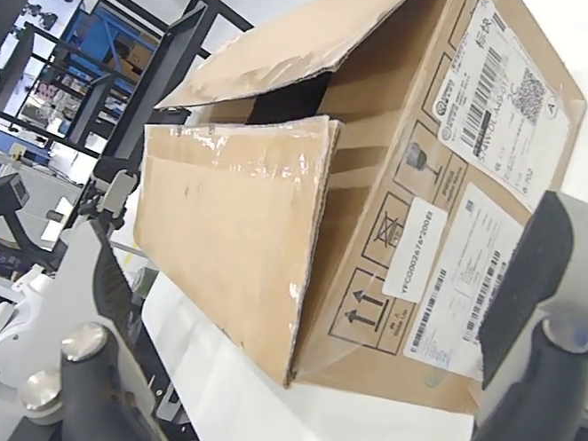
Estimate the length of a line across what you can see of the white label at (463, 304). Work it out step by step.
Physical size ≈ 9.9 cm
Opposite edges: (440, 366), (500, 208)
Size in pixels = √((500 - 440)² + (366 - 208)²) = 169 px
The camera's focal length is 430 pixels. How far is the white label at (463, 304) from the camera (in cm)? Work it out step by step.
Depth = focal length · physical size / size in pixels = 430 · 9.9 / 169 = 25.2 cm
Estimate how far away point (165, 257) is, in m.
0.339
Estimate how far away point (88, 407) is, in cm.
6.9
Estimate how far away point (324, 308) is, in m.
0.193
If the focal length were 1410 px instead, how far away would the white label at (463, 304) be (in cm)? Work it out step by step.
Depth = focal length · physical size / size in pixels = 1410 · 9.9 / 169 = 82.6 cm
